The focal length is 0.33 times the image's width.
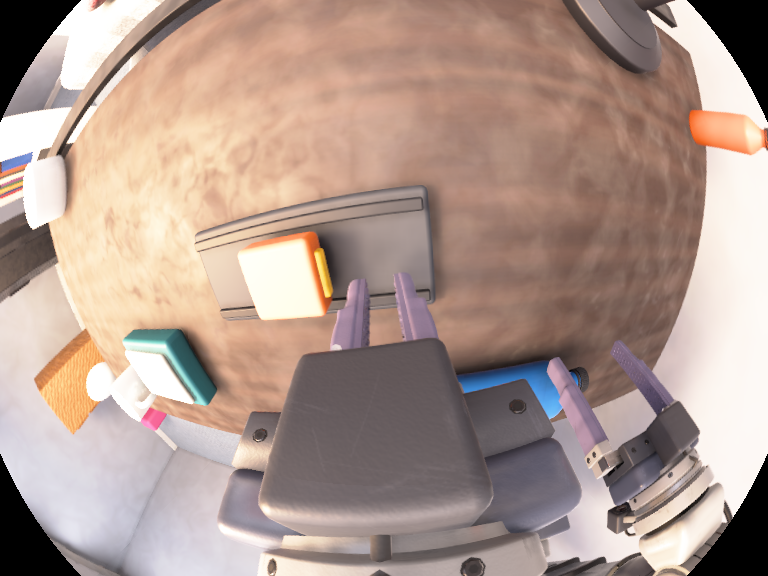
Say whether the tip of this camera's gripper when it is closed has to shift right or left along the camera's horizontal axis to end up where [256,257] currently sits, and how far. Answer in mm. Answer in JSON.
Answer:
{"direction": "left", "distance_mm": 87}

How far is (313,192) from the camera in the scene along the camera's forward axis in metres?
0.185

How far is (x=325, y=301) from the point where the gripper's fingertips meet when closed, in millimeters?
43

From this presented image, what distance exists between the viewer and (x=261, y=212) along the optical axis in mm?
193

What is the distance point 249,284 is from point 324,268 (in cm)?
6.0

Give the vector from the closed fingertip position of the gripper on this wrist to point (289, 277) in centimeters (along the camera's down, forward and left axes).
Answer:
(-0.7, -0.3, 6.4)

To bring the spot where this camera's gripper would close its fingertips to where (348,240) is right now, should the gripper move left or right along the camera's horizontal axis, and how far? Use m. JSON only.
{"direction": "left", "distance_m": 0.025}

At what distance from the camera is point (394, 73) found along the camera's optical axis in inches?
5.50

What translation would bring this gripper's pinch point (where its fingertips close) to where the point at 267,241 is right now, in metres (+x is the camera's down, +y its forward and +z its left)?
(-0.034, 0.001, 0.084)

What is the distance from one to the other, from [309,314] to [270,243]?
5.8 centimetres

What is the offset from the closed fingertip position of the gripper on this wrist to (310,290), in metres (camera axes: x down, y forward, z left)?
(0.002, 0.001, 0.049)

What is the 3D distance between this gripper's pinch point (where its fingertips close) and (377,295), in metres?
0.037

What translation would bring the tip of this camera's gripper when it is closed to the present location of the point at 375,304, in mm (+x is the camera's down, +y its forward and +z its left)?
(14, 38, 5)

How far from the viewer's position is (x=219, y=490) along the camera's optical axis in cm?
194.1

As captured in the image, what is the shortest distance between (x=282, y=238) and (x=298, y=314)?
57mm

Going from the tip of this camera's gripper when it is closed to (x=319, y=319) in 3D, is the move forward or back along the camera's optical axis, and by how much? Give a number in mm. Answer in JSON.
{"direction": "forward", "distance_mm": 69}

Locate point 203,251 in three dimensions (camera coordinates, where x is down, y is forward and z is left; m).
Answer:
(-0.035, 0.198, 0.174)

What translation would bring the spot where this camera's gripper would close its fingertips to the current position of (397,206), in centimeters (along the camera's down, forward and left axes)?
(-5.7, 0.2, -1.1)

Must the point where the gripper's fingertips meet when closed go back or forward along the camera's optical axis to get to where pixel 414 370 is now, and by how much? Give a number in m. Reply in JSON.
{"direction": "back", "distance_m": 0.127}

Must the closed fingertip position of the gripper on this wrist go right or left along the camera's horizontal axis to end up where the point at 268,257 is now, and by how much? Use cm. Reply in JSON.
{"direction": "left", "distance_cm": 7.8}
